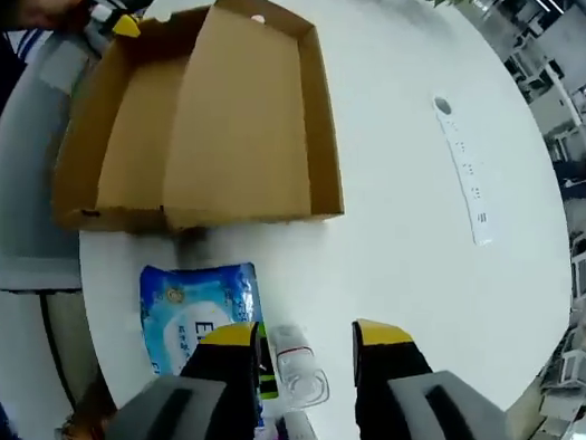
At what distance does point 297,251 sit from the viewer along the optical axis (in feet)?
0.825

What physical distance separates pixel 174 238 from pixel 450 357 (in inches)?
15.88

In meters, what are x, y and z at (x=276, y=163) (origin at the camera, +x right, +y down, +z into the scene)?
(-0.017, -0.056, 0.231)

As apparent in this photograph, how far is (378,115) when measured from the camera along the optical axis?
11.94 inches

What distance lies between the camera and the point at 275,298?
0.238m

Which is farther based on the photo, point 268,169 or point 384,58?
point 384,58

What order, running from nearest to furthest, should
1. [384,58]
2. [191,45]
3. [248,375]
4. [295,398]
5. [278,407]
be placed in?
[248,375] < [295,398] < [278,407] < [191,45] < [384,58]

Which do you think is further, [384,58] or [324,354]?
[384,58]

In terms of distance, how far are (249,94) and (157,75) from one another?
200 millimetres

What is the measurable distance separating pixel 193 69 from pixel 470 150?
0.440 meters

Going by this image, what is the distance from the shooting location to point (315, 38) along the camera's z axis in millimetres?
269

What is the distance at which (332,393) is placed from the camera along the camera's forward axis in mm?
220

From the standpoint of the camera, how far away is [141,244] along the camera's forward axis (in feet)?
0.757

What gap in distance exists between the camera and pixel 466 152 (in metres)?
0.318

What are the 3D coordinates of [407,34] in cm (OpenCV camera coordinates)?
(26.6, -44.4, 37.7)

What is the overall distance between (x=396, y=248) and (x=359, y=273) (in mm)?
58

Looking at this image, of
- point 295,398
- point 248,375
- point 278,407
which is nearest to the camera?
point 248,375

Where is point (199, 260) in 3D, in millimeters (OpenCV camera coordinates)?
(-101, 44, 237)

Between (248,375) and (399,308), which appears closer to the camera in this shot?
(248,375)

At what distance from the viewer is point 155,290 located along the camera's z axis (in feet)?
0.619

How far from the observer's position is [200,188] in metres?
0.178

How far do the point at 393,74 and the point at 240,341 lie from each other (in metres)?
0.439

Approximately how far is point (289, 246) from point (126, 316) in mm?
217
